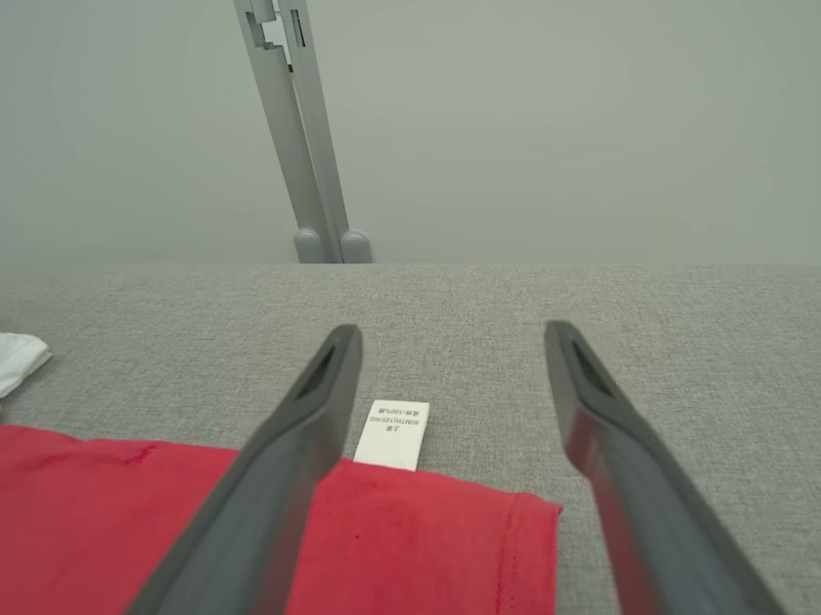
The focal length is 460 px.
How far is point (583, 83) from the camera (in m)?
0.505
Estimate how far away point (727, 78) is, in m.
0.487
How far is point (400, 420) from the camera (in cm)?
20.6
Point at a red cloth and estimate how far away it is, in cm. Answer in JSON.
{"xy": [8, 523], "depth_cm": 17.6}
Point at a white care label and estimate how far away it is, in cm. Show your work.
Position in the image: (392, 434)
Edges: (385, 465), (397, 401)
Apparent span = √((397 − 385)² + (465 − 401)²) = 65 px
Real span ≈ 2.9 cm
Depth = focal length × real span ÷ apparent span = 460 × 2.9 ÷ 65 = 20.5 cm
